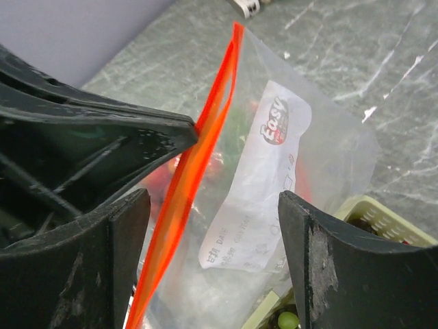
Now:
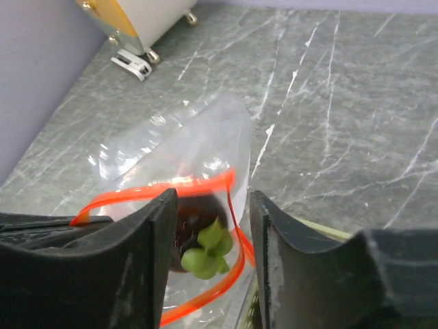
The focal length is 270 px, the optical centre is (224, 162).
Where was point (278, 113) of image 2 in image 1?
[384, 96]
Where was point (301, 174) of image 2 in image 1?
[389, 167]
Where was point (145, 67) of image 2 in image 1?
[254, 4]
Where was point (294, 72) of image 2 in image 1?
[418, 58]
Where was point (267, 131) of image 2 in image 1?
[366, 111]
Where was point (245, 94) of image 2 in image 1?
[353, 65]
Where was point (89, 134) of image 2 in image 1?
[179, 58]
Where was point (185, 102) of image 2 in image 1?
[286, 55]
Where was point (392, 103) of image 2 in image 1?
out of view
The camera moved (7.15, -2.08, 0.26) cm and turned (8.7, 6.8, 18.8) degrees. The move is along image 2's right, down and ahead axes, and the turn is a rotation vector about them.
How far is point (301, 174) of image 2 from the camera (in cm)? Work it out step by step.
Match in image 1: (389, 167)
Lens distortion: small
With the camera's turn undone = (389, 167) rotated by (-8.7, -6.8, -18.8) degrees = (348, 161)
Parallax in x = 348 − 301 = 47 px
Pixels from centre = 348 − 224 = 124 px
Depth = (focal length × move right − pixels from centre × move ahead) ÷ parallax = (270 × 7.15 − 124 × 0.26) ÷ 47 = (1930.5 − 32.24) ÷ 47 = 1898.26 ÷ 47 = 40.4 cm
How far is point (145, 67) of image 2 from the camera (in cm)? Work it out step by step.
Match in image 1: (254, 4)
Lens distortion: small
With the camera's turn undone = (254, 4) rotated by (-8.7, -6.8, -18.8) degrees = (179, 58)
Parallax in x = 179 − 145 = 34 px
Pixels from centre = 179 − 224 = -45 px
Depth = (focal length × move right − pixels from centre × move ahead) ÷ parallax = (270 × 7.15 − (-45) × 0.26) ÷ 34 = (1930.5 − (-11.7)) ÷ 34 = 1942.2 ÷ 34 = 57.1 cm
